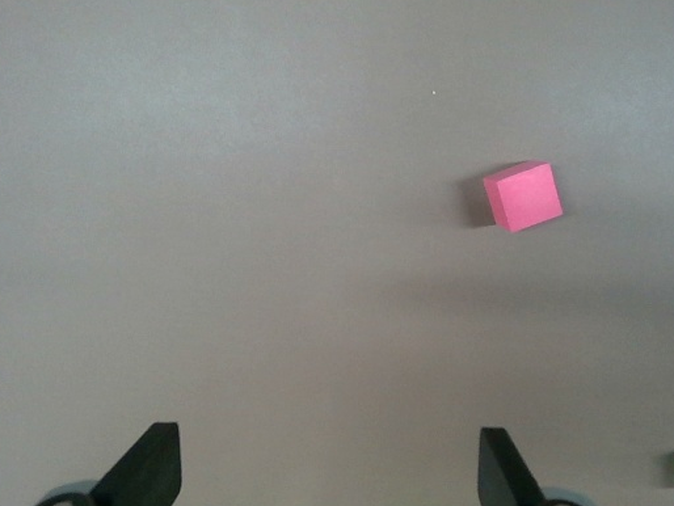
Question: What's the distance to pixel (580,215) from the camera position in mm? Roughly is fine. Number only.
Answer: 596

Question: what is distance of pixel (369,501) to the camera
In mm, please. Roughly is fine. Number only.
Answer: 690

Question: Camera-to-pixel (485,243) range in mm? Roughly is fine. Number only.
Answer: 608

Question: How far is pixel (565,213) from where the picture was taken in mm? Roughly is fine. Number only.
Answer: 596

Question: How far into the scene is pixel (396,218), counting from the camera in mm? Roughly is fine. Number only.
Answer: 607

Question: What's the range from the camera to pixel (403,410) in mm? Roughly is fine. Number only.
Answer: 659

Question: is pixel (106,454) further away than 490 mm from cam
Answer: Yes

